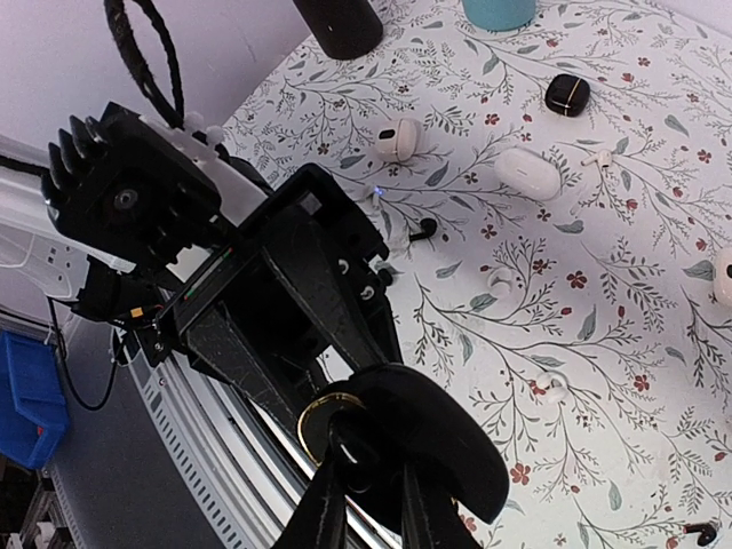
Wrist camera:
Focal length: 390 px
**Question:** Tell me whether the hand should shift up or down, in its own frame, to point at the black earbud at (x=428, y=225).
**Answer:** down

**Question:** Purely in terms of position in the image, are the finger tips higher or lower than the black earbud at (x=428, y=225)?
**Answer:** Lower.

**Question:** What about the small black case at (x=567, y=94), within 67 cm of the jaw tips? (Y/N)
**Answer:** Y.

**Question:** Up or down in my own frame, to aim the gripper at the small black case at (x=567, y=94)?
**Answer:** up

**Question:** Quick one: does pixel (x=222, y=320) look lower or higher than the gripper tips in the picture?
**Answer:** Higher.

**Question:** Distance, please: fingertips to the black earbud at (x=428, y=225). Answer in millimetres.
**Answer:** 296

